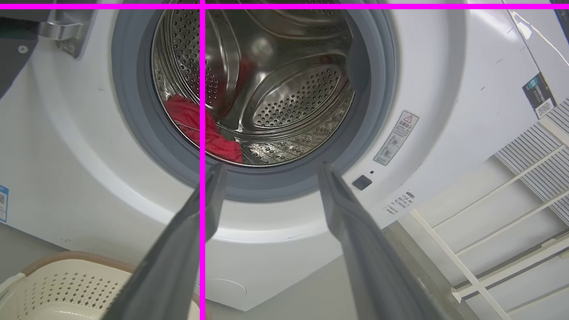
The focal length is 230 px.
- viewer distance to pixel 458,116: 287 millimetres
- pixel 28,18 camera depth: 173 millimetres
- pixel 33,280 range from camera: 293 millimetres
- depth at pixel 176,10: 550 millimetres
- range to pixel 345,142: 336 millimetres
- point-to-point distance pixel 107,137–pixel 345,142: 331 millimetres
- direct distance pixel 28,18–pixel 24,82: 107 millimetres
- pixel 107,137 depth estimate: 304 millimetres
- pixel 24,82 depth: 239 millimetres
